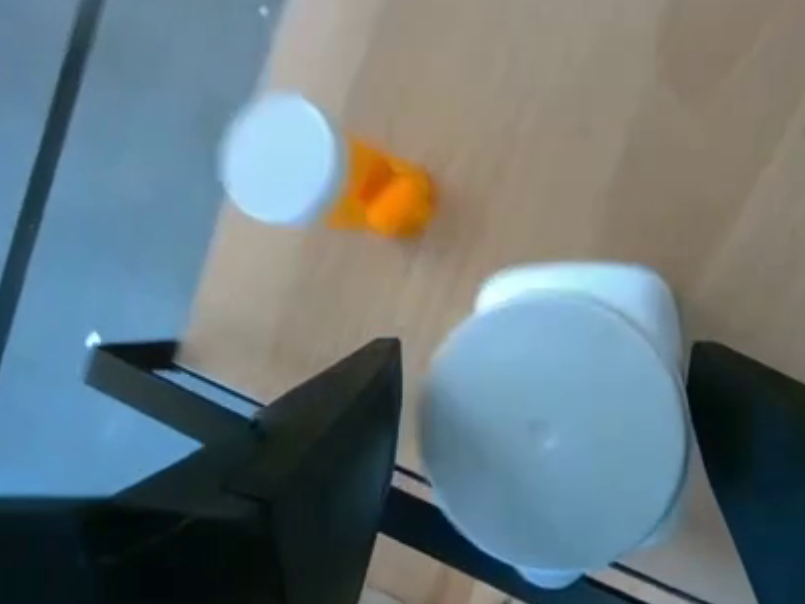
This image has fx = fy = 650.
Left or right: which way must the jaws travel to line up with the white cap? Reply in plain English.
Answer: In the photo, the white cap is found to the left of the gripper.
How far in the gripper's pointing direction does the white cap lie beyond the fingertips? A rough figure will do. Reply in plain English.
Answer: In the pointing direction, the distance still to close between the jaws and the white cap is 0.03 meters.
Fingertips to the white bottle, what's the distance? A rough figure will do. Reply in plain English.
Answer: The gap between the jaw tips and the white bottle is about 0.02 meters.
